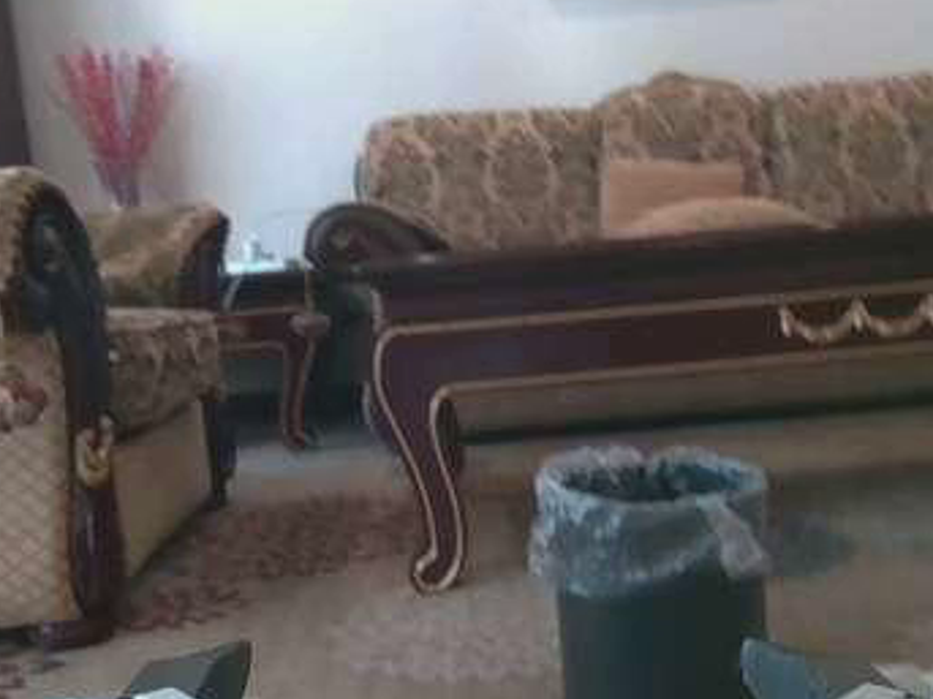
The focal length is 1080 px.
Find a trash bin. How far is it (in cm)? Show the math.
Pixel: (648, 553)
Endpoints: (556, 598), (762, 598)
Size in the image = 762 − 556 = 206 px
Real size ≈ 19.9 cm
Distance from the camera = focal length × real size / size in the image = 1080 × 19.9 / 206 = 104.3 cm
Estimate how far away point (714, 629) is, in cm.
101.6
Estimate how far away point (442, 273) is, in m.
1.487
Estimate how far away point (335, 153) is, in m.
3.628
